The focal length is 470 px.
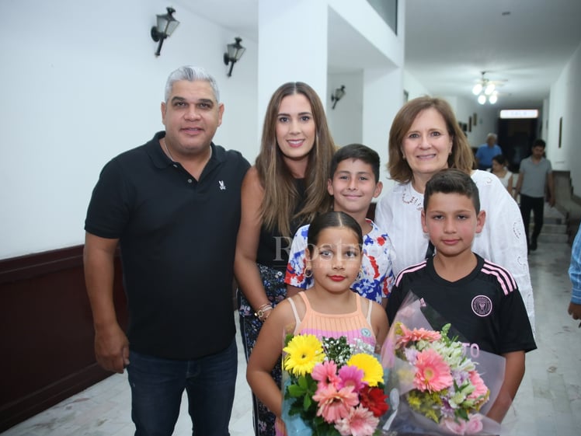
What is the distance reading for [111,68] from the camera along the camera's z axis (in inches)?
140

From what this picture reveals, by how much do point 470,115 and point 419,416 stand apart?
18.4m

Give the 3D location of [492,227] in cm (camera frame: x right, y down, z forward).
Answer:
(67, 3, 155)

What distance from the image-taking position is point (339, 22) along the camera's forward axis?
14.0 ft

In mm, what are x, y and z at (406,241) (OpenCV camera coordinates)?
(413, 83, 1663)

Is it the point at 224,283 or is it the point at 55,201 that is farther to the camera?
the point at 55,201

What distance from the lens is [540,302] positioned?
523 cm

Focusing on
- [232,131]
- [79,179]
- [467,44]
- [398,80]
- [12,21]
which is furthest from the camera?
[467,44]

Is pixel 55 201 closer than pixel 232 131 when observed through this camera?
Yes

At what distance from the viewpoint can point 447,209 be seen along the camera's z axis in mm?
1375

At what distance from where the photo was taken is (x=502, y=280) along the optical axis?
1340mm

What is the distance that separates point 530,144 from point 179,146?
24.9m

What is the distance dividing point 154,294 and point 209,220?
321mm

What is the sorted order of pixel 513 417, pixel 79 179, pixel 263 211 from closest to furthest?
pixel 513 417 < pixel 263 211 < pixel 79 179

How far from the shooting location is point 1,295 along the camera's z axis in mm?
2785

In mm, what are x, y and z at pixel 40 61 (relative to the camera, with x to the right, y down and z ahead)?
(-1570, -984, 2986)

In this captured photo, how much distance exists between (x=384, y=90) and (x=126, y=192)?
5.42 metres

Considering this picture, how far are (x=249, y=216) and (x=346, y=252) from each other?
493 millimetres

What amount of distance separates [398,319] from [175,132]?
3.30 feet

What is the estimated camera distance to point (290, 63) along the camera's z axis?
356 centimetres

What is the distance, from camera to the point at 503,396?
1138 millimetres

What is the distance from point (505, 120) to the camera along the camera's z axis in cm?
2337

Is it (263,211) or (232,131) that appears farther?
(232,131)
